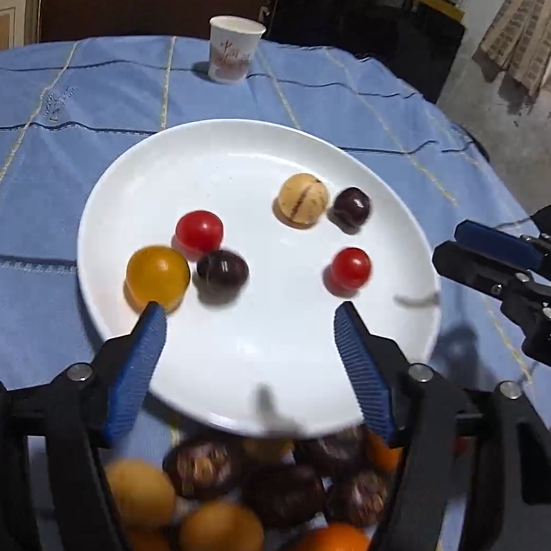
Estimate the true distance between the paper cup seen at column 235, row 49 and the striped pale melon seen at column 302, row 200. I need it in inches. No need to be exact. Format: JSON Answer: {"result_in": 10}
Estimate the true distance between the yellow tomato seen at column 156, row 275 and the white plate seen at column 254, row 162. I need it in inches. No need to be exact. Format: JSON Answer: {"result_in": 6}
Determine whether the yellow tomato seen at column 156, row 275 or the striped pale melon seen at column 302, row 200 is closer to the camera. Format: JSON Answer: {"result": "yellow tomato"}
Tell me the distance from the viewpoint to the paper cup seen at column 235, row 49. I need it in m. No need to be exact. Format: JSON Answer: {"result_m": 0.38}
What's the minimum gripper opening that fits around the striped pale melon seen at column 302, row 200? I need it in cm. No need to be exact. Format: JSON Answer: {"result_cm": 4}
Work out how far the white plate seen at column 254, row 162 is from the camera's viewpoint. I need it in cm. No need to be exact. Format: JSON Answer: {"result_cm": 29}
